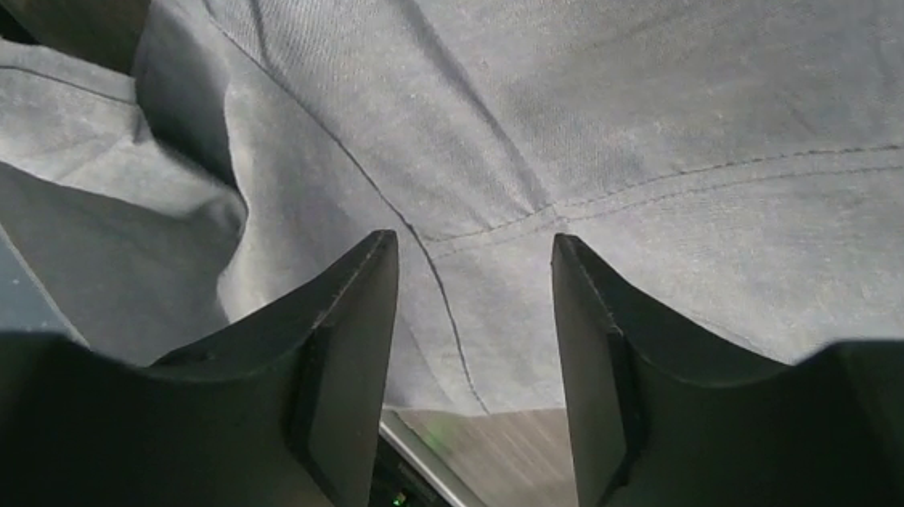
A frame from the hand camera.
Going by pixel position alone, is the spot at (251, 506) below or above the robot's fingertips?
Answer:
below
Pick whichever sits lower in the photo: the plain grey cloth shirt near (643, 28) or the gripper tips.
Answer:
the gripper tips
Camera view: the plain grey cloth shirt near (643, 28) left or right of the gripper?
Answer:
right
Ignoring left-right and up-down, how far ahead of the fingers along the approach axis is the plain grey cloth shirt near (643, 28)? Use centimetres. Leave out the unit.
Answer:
5.3
